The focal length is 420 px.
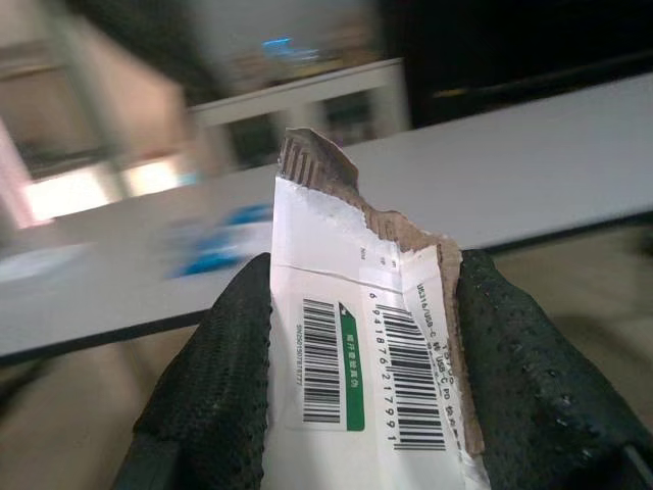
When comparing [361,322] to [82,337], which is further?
[82,337]

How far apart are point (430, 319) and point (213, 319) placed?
4.9cm

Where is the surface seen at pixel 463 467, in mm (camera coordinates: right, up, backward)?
(24, -40, -77)

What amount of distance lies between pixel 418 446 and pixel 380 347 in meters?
0.021

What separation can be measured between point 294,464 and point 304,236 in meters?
0.055

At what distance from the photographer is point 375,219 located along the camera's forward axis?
12.2 cm

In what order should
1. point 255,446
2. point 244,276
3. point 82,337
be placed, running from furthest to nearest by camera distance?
point 82,337 > point 244,276 > point 255,446

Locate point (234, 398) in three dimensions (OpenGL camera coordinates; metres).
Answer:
(-0.015, -0.022, -0.061)

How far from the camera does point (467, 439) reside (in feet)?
0.256

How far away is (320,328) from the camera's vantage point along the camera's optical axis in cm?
8.9

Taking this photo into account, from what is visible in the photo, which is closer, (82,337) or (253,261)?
(253,261)

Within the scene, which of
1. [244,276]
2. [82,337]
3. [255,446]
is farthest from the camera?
[82,337]

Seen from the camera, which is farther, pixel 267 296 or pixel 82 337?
pixel 82 337

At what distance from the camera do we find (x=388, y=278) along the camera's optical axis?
0.110 m

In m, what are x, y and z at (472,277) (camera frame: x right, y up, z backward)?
(0.029, -0.006, -0.086)

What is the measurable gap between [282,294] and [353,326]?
0.017 metres

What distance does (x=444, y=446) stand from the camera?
0.079 metres

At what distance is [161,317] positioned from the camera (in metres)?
0.406

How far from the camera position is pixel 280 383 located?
79mm

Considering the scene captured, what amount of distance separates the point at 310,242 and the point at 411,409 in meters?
0.047

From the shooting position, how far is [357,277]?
0.347 ft

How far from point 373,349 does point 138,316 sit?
0.391 metres

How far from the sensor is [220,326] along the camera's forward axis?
73 mm
